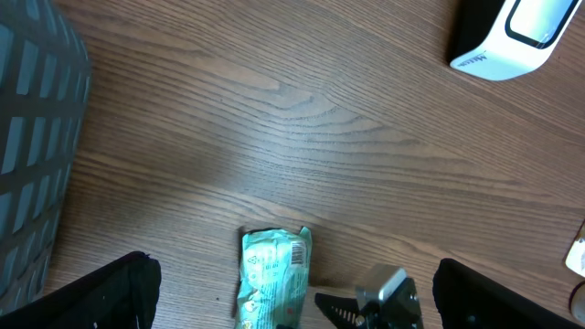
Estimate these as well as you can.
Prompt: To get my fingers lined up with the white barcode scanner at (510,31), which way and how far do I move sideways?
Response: Roughly 8.7 inches to the right.

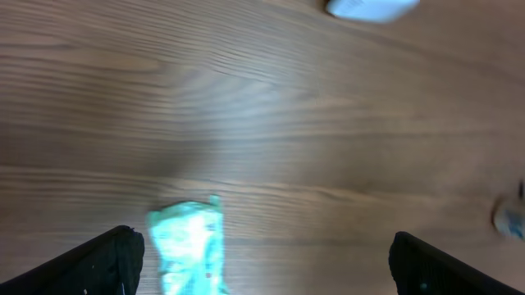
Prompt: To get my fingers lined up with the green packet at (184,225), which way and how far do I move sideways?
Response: Roughly 3.3 inches to the left.

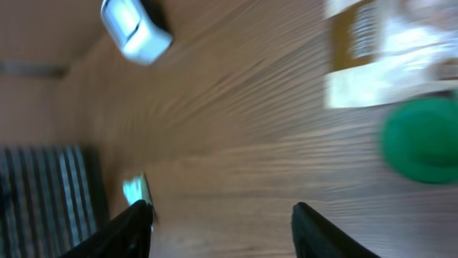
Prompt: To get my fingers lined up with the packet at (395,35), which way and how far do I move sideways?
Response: Roughly 6.3 inches to the right.

